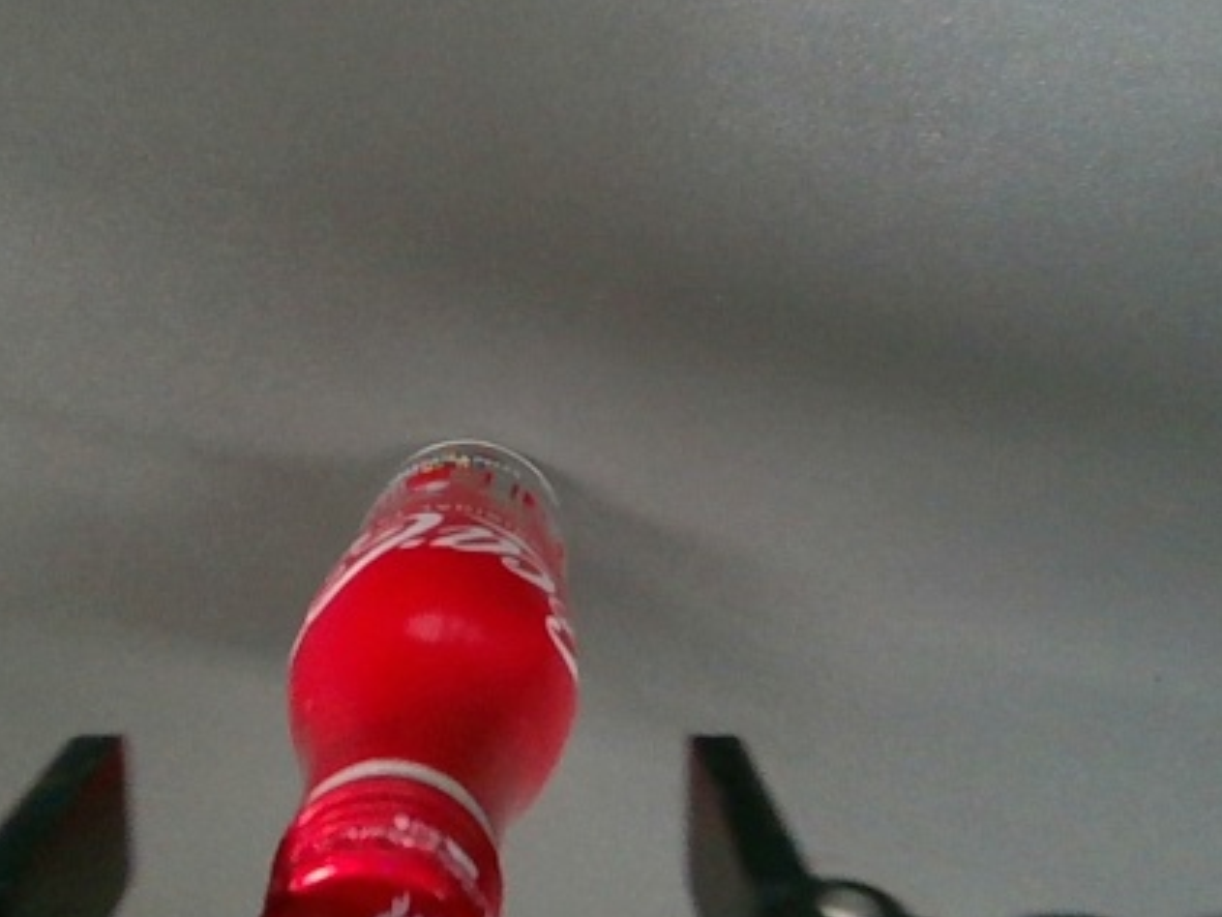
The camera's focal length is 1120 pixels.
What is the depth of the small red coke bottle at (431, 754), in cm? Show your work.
Physical span ≈ 4.1 cm
Edge pixels: (292, 708), (537, 789)
Span in pixels = √((537 - 292)² + (789 - 708)²) = 258 px
Depth = focal length × physical span / span in pixels = 1120 × 4.1 / 258 = 17.8 cm
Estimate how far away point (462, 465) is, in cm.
28.5
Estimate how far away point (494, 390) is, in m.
0.299
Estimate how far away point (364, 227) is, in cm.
29.5
